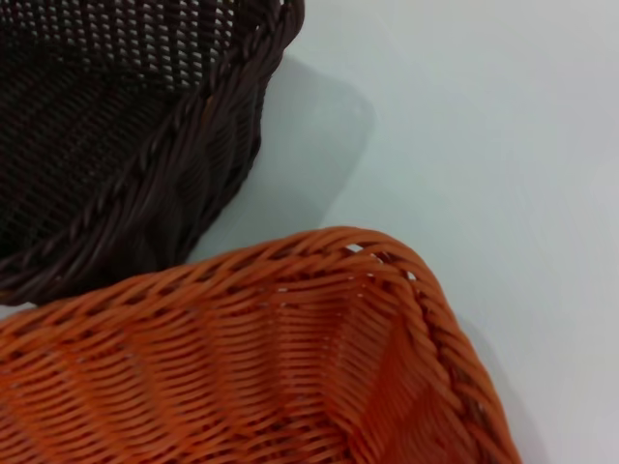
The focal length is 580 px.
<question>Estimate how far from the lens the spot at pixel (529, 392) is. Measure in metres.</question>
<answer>0.31 metres</answer>
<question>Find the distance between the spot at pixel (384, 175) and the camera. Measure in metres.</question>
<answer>0.38 metres</answer>
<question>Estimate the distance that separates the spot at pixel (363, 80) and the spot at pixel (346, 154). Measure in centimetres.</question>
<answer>7 centimetres</answer>
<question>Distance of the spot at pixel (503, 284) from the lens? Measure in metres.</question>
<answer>0.34 metres</answer>
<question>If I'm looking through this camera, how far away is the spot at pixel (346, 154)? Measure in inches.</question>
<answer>15 inches</answer>
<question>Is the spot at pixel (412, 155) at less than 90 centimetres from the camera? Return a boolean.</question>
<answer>True</answer>
